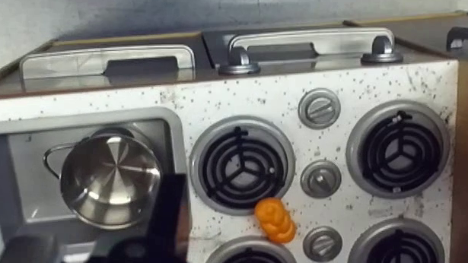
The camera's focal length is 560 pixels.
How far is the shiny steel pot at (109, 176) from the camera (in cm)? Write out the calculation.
Physical span ~ 13.0 cm
Edges: (62, 195), (159, 166)
Apparent span = sqrt((159 - 62)**2 + (195 - 166)**2) = 101 px
Depth = focal length * physical span / apparent span = 560 * 13.0 / 101 = 72.1 cm
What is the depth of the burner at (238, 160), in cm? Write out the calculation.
Physical span ~ 11.3 cm
Edges: (218, 123), (260, 199)
Apparent span = sqrt((260 - 218)**2 + (199 - 123)**2) = 87 px
Depth = focal length * physical span / apparent span = 560 * 11.3 / 87 = 72.7 cm
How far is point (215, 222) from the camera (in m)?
0.733
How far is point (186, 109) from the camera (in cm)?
68.9
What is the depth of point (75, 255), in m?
0.728
